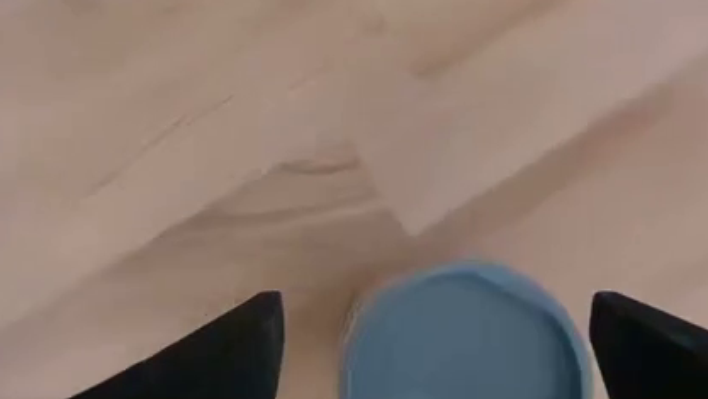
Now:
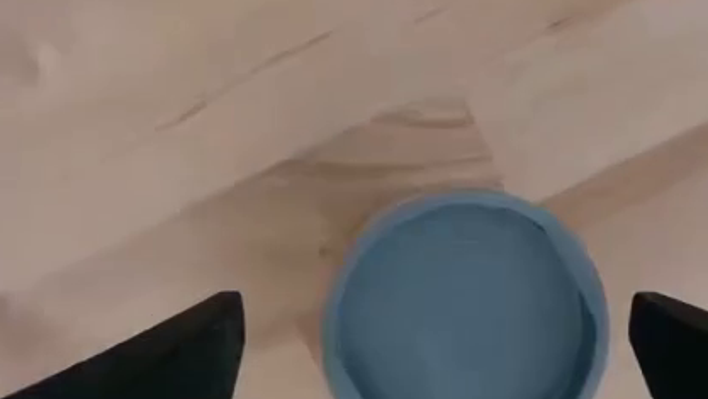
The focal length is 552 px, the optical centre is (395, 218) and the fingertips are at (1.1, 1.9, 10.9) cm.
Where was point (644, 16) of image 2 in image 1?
[498, 58]
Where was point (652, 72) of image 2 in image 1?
[511, 104]
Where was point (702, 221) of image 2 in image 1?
[576, 228]
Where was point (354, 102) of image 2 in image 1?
[250, 157]
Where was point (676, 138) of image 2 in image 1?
[540, 158]
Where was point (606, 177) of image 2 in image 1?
[486, 198]
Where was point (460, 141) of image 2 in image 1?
[350, 181]
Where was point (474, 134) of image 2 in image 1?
[363, 174]
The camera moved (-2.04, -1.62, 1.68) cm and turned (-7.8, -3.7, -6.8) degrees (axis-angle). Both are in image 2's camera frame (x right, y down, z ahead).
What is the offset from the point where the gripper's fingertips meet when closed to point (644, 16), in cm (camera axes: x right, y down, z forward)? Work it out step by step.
Match in image 1: (498, 58)
Lens distortion: small
Without the rotation = (498, 58) rotated by (7.8, 3.7, 6.8) degrees = (566, -14)
Parallax in x = 566 − 644 = -78 px
Pixels from centre = 566 − 395 = 171 px
Depth = (focal length × move right − pixels from centre × move ahead) / parallax = (552 × (-2.04) − 171 × 1.68) / (-78) = (-1126.08 − 287.28) / (-78) = -1413.36 / (-78) = 18.1 cm
Right of the camera ≈ 8.3 cm
Down from the camera ≈ -6.8 cm
Offset = (right, down, depth) − fingertips = (8.3, -6.8, 18.1) − (1.1, 1.9, 10.9) = (7.2, -8.7, 7.2) cm
Between the fingers? no
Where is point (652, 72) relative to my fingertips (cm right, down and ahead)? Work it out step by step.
Match in image 1: (511, 104)
Lens distortion: small
Without the rotation = (511, 104) rotated by (7.8, 3.7, 6.8) degrees = (572, 38)
Parallax in x = 572 − 652 = -80 px
Pixels from centre = 572 − 395 = 177 px
Depth = (focal length × move right − pixels from centre × move ahead) / parallax = (552 × (-2.04) − 177 × 1.68) / (-80) = (-1126.08 − 297.36) / (-80) = -1423.44 / (-80) = 17.8 cm
Right of the camera = (x − centre x) × depth / focal length = (652 − 395) × 17.8 / 552 = 8.3 cm
Down from the camera = (y − centre y) × depth / focal length = (72 − 218) × 17.8 / 552 = -4.7 cm
Offset = (right, down, depth) − fingertips = (8.3, -4.7, 17.8) − (1.1, 1.9, 10.9) = (7.2, -6.6, 6.9) cm
Between the fingers? no
